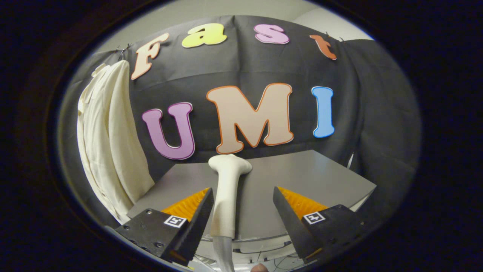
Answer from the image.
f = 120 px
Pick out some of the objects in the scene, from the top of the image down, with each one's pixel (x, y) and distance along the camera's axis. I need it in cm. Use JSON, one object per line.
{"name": "beige letter M", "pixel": [234, 110], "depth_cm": 48.9}
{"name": "purple letter U", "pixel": [180, 111], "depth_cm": 47.2}
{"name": "blue letter I", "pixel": [325, 128], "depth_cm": 54.4}

